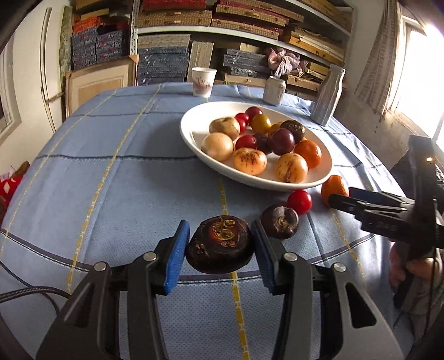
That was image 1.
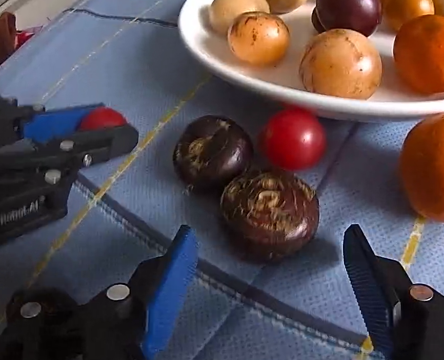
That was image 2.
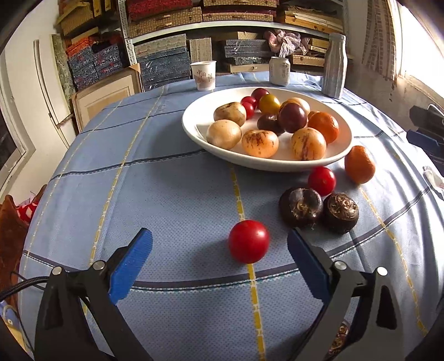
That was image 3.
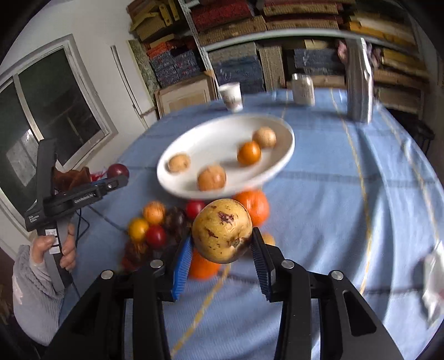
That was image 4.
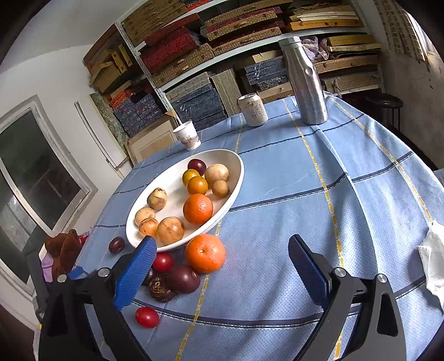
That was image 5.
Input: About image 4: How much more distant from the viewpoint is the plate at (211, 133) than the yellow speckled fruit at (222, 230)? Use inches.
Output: Around 11.4 inches
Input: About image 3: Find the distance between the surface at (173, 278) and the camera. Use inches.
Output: Around 4.7 inches
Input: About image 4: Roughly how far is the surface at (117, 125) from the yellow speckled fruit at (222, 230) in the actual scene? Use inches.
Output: Around 61.1 inches
